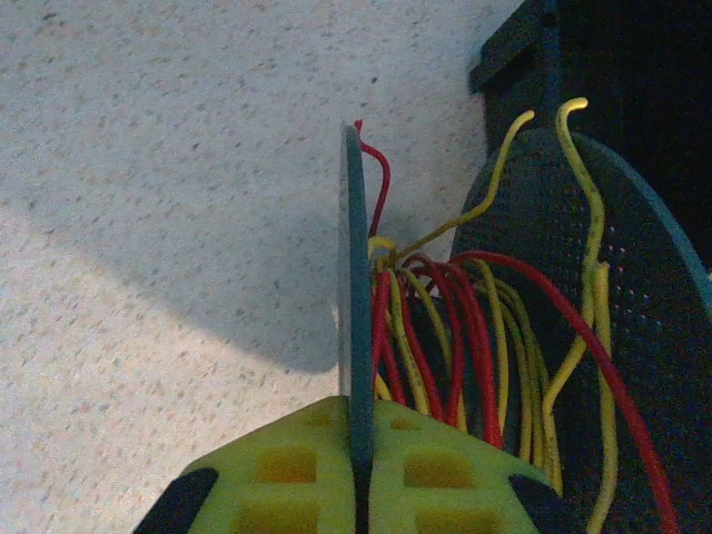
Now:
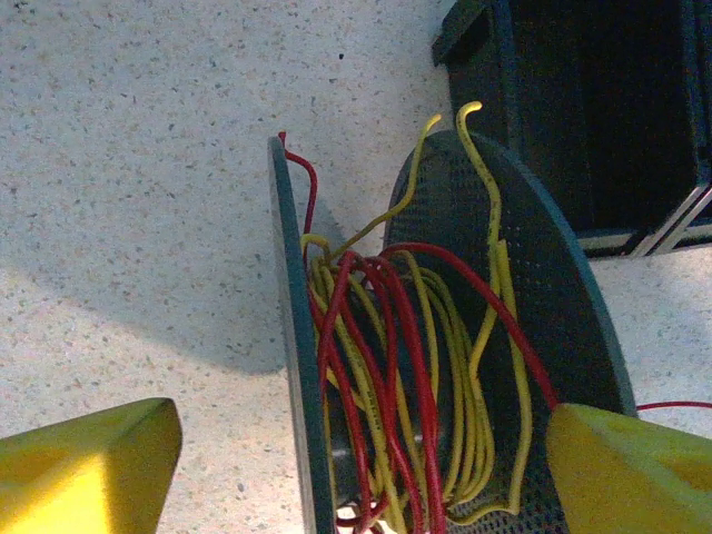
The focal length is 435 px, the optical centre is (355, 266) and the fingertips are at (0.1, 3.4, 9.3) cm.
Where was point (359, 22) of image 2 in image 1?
[395, 45]
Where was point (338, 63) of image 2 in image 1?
[371, 87]
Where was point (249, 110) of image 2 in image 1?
[276, 132]
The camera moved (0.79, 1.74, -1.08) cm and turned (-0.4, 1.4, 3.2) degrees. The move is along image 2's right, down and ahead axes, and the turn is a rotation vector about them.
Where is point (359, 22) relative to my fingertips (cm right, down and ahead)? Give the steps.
Same point in image 1: (395, 45)
Lens distortion: small
With the camera's turn undone = (395, 45) rotated by (0.4, -1.4, -3.2) degrees = (372, 40)
Parallax in y = 40 - 22 = 18 px
Pixels from centre = 40 - 266 = -226 px
Depth = (focal length * move down - pixels from centre * move ahead) / parallax = (435 * 1.74 - (-226) * (-1.08)) / 18 = (756.9 - 244.08) / 18 = 512.82 / 18 = 28.5 cm
Right of the camera = (x - centre x) * depth / focal length = (359 - 355) * 28.5 / 435 = 0.3 cm
Down from the camera = (y - centre y) * depth / focal length = (22 - 266) * 28.5 / 435 = -16.0 cm
From the fingertips = (right, down, depth) - fingertips = (0.3, -16.0, 28.5) - (0.1, 3.4, 9.3) = (0.2, -19.4, 19.2) cm
Between the fingers? no
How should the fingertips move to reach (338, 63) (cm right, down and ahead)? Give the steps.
Same point in image 1: (371, 87)
Lens distortion: small
With the camera's turn undone = (371, 87) rotated by (0.4, -1.4, -3.2) degrees = (350, 83)
Parallax in y = 83 - 63 = 20 px
Pixels from centre = 83 - 266 = -183 px
Depth = (focal length * move down - pixels from centre * move ahead) / parallax = (435 * 1.74 - (-183) * (-1.08)) / 20 = (756.9 - 197.64) / 20 = 559.26 / 20 = 28.0 cm
Right of the camera = (x - centre x) * depth / focal length = (338 - 355) * 28.0 / 435 = -1.1 cm
Down from the camera = (y - centre y) * depth / focal length = (63 - 266) * 28.0 / 435 = -13.1 cm
From the fingertips = (right, down, depth) - fingertips = (-1.1, -13.1, 28.0) - (0.1, 3.4, 9.3) = (-1.2, -16.5, 18.7) cm
Between the fingers? no
